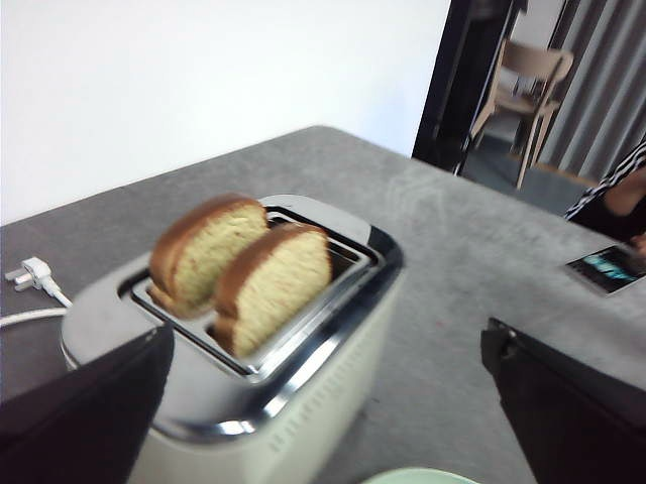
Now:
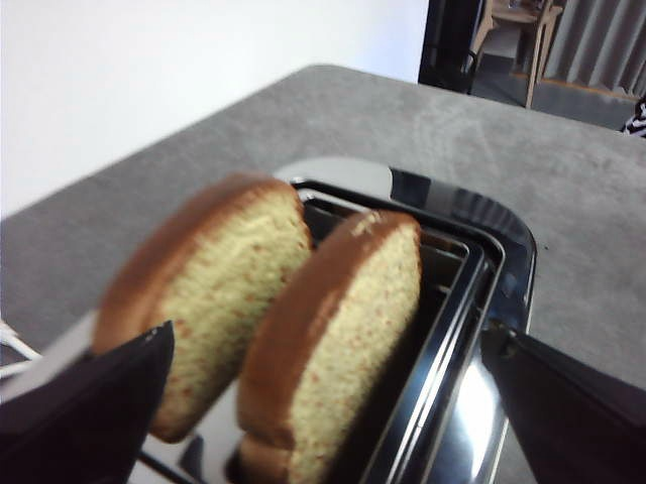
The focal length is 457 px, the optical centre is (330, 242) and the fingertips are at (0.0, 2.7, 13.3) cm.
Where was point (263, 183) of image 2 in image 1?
[246, 199]
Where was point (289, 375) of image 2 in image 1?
[237, 280]
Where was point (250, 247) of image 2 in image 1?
[234, 232]
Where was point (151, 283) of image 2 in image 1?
[182, 236]
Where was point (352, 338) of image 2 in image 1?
[275, 280]
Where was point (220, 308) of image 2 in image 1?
[213, 261]
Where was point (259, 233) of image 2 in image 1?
[240, 226]
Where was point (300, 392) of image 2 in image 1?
[243, 291]
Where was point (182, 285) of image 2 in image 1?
[196, 241]
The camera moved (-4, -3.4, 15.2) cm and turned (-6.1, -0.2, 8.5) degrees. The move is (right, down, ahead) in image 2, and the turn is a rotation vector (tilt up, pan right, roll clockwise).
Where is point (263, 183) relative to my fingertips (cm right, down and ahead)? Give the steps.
Match in image 1: (246, 199)
Lens distortion: small, but the shift is too small to rely on once the turn is undone
Depth ≈ 18.8 cm
Right of the camera = (x − centre x) × depth / focal length = (263 − 330) × 18.8 / 457 = -2.8 cm
Down from the camera = (y − centre y) × depth / focal length = (183 − 242) × 18.8 / 457 = -2.4 cm
Offset = (right, down, depth) − fingertips = (-2.8, -2.4, 18.8) − (0.0, 2.7, 13.3) = (-2.8, -5.1, 5.5) cm
Between the fingers? no
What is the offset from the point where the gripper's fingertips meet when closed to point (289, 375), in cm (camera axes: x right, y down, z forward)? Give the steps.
Match in image 1: (237, 280)
Lens distortion: small
Corrected for the turn = (237, 280) rotated by (6.1, 0.2, -8.5) degrees = (242, 245)
Shift in y = 245 − 375 = -130 px
Pixels from centre = 245 − 242 = 3 px
Depth = (focal length × move down − pixels from centre × move ahead) / shift = (457 × (-3.4) − 3 × 15.2) / (-130) = (-1553.8 − 45.6) / (-130) = -1599.4 / (-130) = 12.3 cm
Right of the camera = (x − centre x) × depth / focal length = (289 − 330) × 12.3 / 457 = -1.1 cm
Down from the camera = (y − centre y) × depth / focal length = (375 − 242) × 12.3 / 457 = 3.6 cm
Offset = (right, down, depth) − fingertips = (-1.1, 3.6, 12.3) − (0.0, 2.7, 13.3) = (-1.1, 0.9, -1.0) cm
Between the fingers? yes
